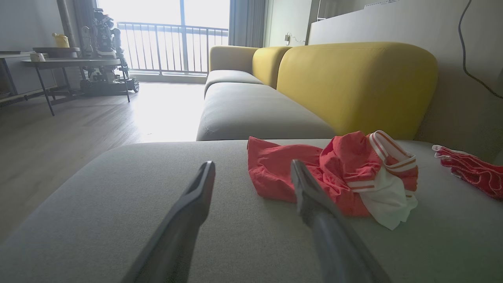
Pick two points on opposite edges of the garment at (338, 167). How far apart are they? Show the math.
True size ≈ 30.0 cm
Edge pixels: (248, 145), (416, 187)
Size in the image = √((416 − 248)² + (187 − 145)²) = 173 px
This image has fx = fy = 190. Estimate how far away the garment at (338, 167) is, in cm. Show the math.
Distance = focal length × true size ÷ size in the image = 190 × 30.0 ÷ 173 = 32.9 cm
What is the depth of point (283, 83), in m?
1.57
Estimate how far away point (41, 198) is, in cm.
83.7
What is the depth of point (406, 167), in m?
0.31
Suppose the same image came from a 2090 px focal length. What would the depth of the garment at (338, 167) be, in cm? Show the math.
Distance = focal length × true size ÷ size in the image = 2090 × 30.0 ÷ 173 = 362.4 cm
